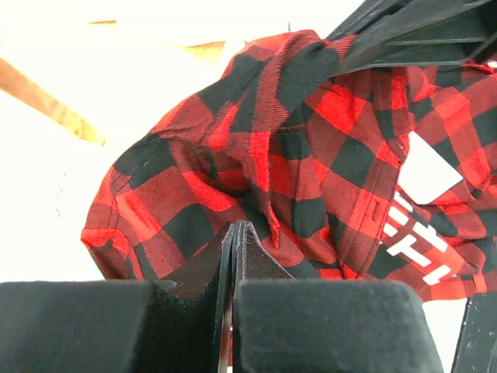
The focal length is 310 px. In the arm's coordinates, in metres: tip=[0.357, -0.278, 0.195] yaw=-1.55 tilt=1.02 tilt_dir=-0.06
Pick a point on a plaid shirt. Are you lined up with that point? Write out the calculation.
Plaid shirt: pixel (296, 151)
Spot straight below the gripper: (221, 230)
Offset right in the image: about 0.052 m
Offset up in the image: about 0.059 m
Image right, in the arm's axes = (cos(yaw), sin(yaw)) = (cos(-1.55), sin(-1.55)) = (0.021, -1.000)
Image up, in the arm's axes = (-sin(yaw), cos(yaw)) = (1.000, 0.021)
Move = offset right * image right + offset up * image up = 0.052 * (0.021, -1.000) + 0.059 * (1.000, 0.021) = (0.060, -0.051) m
Goal = tip + move = (0.357, -0.278) + (0.060, -0.051) = (0.417, -0.329) m
Distance to move = sqrt(0.060^2 + (-0.051)^2) = 0.079 m
Lined up (within 0.02 m)? 0.079 >= 0.02, so no
